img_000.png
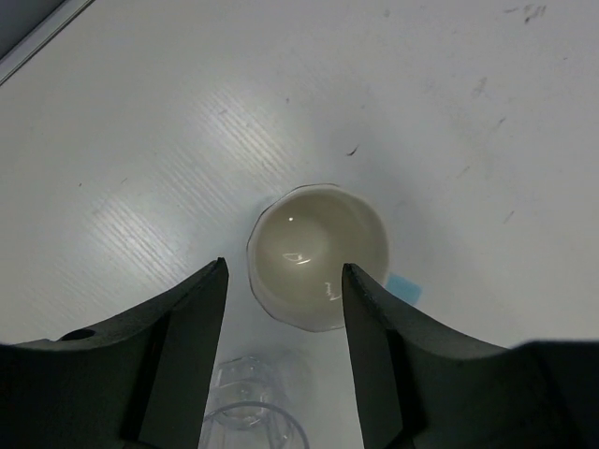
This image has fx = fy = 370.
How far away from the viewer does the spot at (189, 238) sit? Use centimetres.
29.8 cm

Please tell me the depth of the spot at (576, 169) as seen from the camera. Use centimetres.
35.3 cm

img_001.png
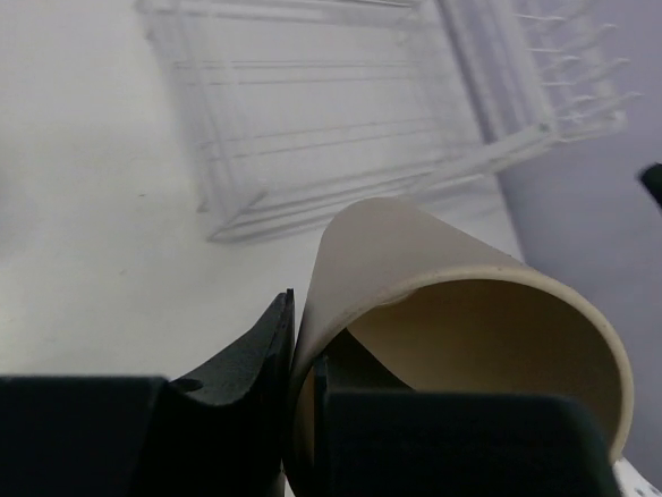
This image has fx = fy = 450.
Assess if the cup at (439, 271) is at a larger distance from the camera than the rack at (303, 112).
No

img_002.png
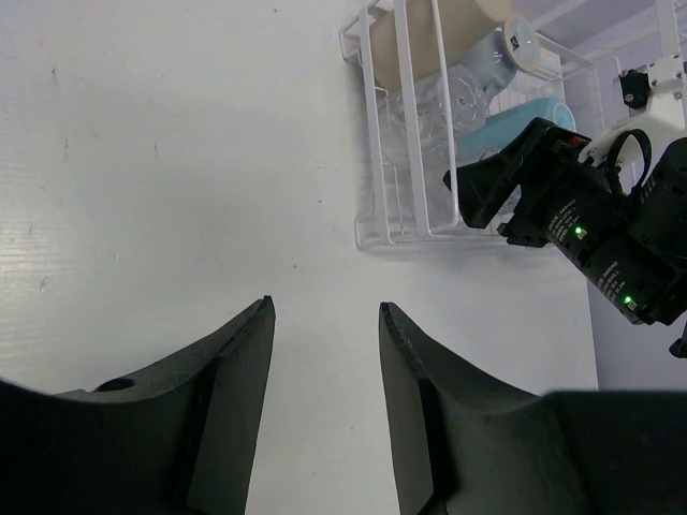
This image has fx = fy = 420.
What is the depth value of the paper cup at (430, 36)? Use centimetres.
38.4 cm

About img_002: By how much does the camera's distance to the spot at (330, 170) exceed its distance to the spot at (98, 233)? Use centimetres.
13.2 cm

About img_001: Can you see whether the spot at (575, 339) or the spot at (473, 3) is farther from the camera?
The spot at (473, 3)

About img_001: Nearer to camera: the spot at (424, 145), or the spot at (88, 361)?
The spot at (88, 361)

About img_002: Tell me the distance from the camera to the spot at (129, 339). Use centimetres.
32.9 cm

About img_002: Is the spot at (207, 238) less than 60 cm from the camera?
Yes

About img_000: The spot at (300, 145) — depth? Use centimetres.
30.8 cm

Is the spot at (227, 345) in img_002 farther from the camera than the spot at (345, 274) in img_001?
No

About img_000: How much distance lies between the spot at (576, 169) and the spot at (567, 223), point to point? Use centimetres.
5.2 cm

